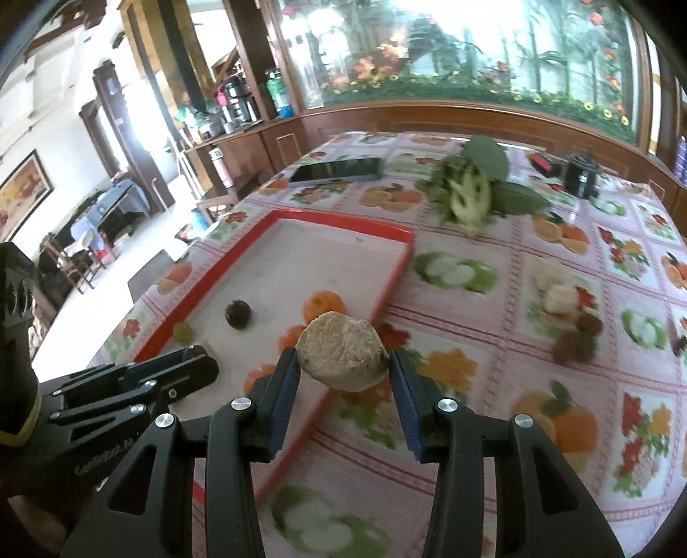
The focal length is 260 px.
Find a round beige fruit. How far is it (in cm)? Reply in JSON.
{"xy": [341, 357], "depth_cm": 11.0}
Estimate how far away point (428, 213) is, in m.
0.311
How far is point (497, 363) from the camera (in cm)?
17.1
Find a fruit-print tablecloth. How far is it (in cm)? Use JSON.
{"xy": [537, 386], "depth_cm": 14.8}
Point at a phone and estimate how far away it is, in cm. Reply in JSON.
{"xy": [339, 171], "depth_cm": 42.7}
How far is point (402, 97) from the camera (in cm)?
95.9
